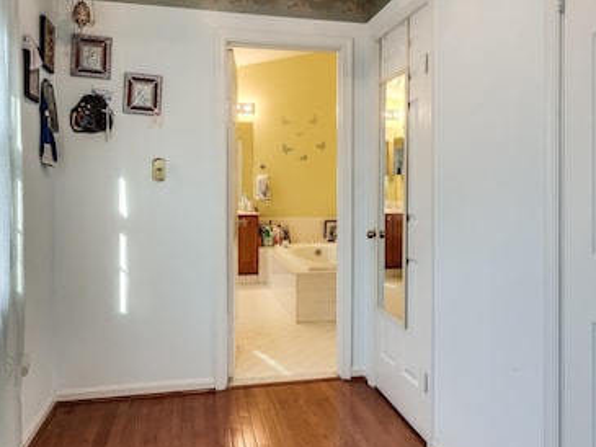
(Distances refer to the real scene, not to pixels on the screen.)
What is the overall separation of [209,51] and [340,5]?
90 centimetres

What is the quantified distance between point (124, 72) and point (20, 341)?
159cm

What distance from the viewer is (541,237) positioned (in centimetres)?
152

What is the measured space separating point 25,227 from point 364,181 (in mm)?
1887

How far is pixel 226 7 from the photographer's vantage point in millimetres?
2842

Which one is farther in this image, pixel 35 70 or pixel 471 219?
pixel 35 70

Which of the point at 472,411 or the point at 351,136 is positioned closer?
the point at 472,411

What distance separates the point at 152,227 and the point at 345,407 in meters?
1.55

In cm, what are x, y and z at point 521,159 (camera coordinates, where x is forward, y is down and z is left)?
(160, -23, -78)

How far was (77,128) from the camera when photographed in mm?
2715

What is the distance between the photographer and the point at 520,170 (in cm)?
161

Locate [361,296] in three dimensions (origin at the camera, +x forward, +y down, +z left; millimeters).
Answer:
(3086, 469, -423)

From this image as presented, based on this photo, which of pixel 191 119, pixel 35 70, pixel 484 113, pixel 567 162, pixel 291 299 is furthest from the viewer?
pixel 291 299

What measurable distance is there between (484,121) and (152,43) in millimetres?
1978

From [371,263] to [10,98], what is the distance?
2.12 metres

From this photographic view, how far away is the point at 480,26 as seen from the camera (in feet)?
5.98

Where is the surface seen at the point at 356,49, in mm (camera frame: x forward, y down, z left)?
(2999, -1136, -388)

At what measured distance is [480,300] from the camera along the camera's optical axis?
1876 mm

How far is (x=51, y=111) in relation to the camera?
8.32ft

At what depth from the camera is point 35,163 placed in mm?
2413

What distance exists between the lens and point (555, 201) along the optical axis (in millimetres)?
1443

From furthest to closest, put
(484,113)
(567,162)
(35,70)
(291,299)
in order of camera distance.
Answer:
(291,299) → (35,70) → (484,113) → (567,162)
